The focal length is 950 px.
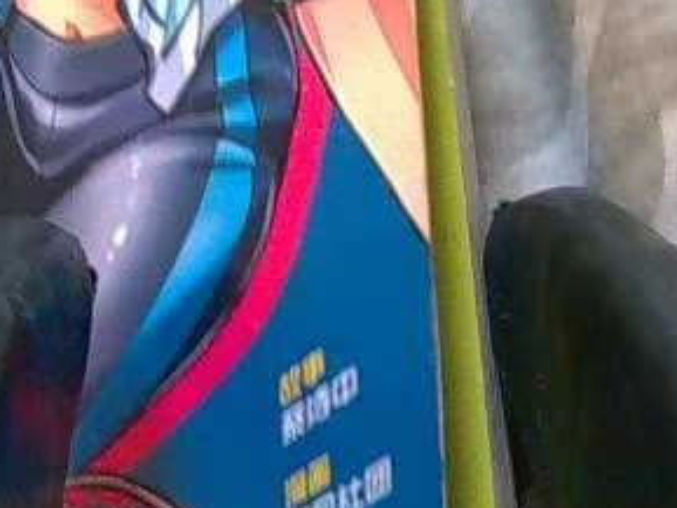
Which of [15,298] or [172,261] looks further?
[172,261]

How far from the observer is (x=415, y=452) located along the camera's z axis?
9.3 centimetres

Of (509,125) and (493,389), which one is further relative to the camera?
(509,125)

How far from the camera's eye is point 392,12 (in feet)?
0.35

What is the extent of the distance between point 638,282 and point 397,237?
32 millimetres

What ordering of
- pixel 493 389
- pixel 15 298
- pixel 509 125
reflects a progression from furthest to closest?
pixel 509 125 → pixel 493 389 → pixel 15 298

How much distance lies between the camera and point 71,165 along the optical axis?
122mm

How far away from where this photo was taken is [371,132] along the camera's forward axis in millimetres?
104

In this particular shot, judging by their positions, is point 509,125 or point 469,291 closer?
point 469,291

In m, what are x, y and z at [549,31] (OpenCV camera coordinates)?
(0.026, -0.027, 0.121)

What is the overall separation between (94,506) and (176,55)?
0.06m

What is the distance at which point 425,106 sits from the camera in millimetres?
104

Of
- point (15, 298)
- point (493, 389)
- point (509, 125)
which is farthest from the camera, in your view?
point (509, 125)

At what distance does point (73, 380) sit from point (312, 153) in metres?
0.04

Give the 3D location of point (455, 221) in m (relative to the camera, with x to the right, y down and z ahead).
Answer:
(0.012, -0.003, 0.100)

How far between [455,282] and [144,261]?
39 millimetres

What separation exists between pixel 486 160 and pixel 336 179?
25 mm

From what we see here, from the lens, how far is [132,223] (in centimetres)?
11.5

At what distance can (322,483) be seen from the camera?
3.81 inches

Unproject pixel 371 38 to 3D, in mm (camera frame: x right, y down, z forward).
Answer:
(3, -23, 107)

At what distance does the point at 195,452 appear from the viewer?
105 mm

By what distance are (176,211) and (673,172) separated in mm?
58

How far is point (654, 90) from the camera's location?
115mm
